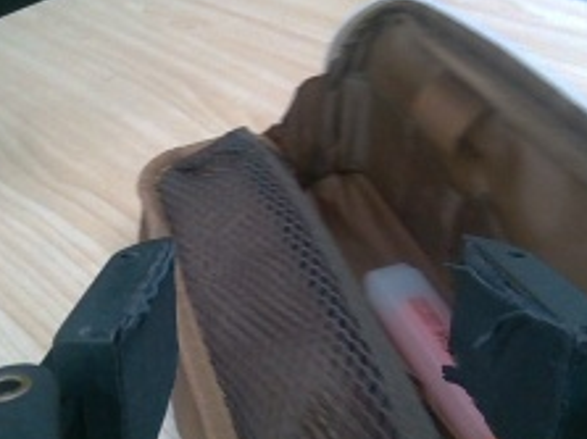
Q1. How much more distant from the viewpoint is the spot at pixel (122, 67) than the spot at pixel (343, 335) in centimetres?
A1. ~25.6 cm.

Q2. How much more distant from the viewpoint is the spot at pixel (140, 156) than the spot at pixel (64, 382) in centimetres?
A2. ~26.3 cm.

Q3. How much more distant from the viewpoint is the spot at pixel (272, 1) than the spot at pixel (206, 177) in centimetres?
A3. ~25.5 cm.

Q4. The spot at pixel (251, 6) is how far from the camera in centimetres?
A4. ~48.3 cm.

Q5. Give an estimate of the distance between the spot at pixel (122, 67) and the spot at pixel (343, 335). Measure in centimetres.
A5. ~32.5 cm.

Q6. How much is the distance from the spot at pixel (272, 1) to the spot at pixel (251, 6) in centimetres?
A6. ~1.8 cm.

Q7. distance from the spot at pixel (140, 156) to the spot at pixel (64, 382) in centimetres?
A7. ~27.6 cm.

